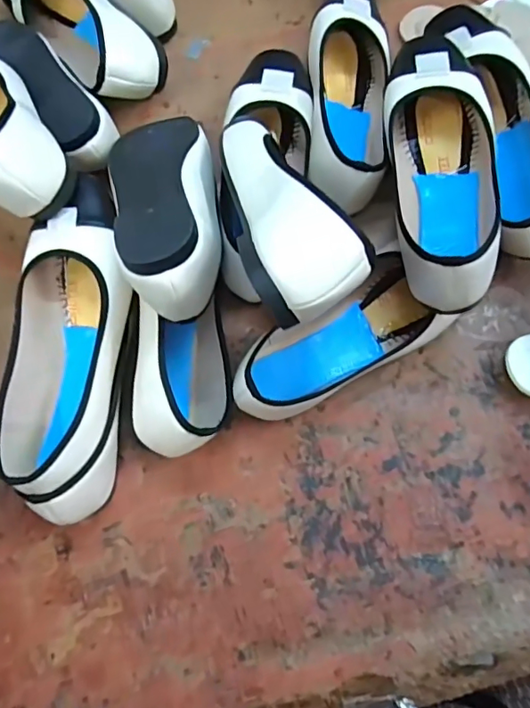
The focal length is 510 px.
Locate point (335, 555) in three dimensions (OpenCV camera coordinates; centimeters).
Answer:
(5.6, 15.7, 41.2)

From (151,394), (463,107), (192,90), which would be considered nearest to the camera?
(151,394)

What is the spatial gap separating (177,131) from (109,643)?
417mm

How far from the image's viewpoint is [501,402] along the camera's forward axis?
43.1 cm

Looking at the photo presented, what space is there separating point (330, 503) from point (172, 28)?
516mm

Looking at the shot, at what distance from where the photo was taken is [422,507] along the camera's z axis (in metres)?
0.416

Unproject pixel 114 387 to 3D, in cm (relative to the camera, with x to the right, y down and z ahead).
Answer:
(-11.7, 2.5, 40.3)

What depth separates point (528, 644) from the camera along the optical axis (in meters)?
0.392

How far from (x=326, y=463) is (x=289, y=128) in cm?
31.7

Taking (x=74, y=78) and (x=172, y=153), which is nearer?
(x=172, y=153)

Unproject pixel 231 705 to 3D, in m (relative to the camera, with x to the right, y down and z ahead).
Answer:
(-0.024, 0.256, 0.391)

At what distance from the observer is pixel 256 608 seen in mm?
406

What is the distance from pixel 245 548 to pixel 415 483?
14.7 cm

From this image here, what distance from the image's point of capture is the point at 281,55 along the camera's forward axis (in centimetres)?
46.5

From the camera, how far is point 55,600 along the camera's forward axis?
16.42 inches

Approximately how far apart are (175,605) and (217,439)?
12.9 cm

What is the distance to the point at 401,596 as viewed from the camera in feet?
1.323

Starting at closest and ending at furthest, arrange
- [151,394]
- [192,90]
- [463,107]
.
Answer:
[151,394] < [463,107] < [192,90]

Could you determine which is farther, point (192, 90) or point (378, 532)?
point (192, 90)

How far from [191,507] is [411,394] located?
0.205 metres

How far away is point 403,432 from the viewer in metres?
0.429

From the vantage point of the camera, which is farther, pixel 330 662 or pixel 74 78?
pixel 74 78

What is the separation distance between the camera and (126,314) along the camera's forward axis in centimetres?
40.9
